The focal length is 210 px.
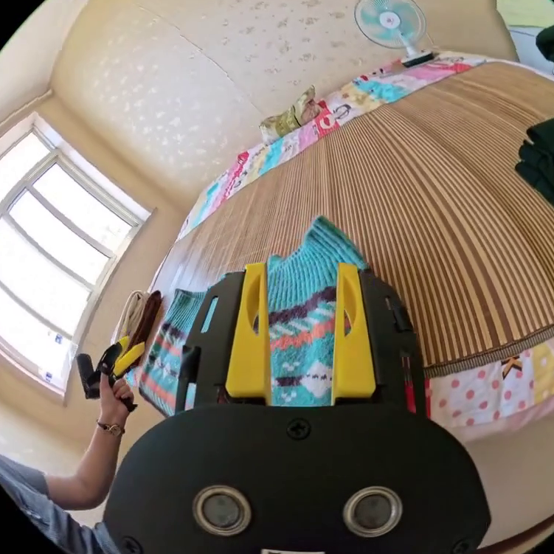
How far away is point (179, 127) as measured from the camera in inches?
63.65

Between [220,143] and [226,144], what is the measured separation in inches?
2.56

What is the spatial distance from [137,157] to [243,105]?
1.451m

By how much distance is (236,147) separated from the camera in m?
1.748

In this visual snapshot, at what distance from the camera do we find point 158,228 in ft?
7.132

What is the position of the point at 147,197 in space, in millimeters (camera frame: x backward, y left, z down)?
(-2133, 1585, -936)

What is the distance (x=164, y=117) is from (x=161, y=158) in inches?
19.54

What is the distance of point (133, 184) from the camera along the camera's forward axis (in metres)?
2.030

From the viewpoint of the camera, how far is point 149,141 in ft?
5.691

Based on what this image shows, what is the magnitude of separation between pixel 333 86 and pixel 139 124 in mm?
1969

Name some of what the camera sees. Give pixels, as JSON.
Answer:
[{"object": "fan", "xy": [390, 19]}, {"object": "window", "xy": [40, 240]}, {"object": "sweater", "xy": [302, 329]}]

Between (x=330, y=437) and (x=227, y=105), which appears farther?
(x=227, y=105)

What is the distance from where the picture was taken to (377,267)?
31.1 centimetres

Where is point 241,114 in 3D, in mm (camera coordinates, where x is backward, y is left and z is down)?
(-1483, 351, -1425)

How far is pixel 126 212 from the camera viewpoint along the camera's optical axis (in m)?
2.075

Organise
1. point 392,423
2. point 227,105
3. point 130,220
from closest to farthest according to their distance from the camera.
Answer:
point 392,423 < point 227,105 < point 130,220

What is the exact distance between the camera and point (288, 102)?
1347mm

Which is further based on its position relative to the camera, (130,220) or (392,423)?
(130,220)
